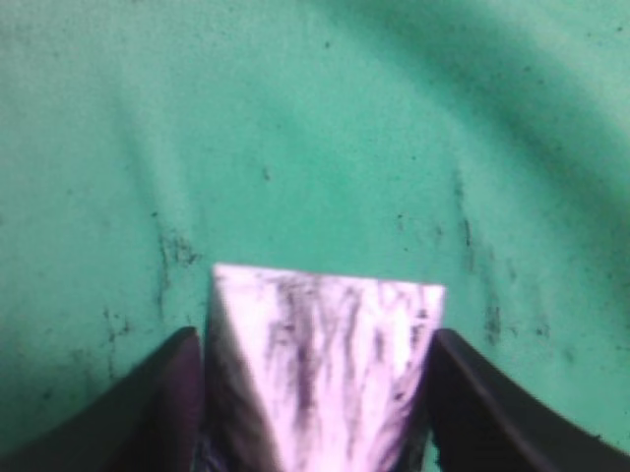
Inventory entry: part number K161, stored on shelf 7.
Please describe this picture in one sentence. A blurry, pale pinkish object with dark patches sits between two dark gripper fingers, in front of a speckled green surface.
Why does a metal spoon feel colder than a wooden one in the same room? Metal conducts heat away from your hand faster than wood does.
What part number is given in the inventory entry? The part number is K161.
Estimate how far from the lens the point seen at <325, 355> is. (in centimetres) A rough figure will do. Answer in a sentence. The depth is 10 centimetres.
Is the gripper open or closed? Partly open, around an object
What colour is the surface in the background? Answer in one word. Green
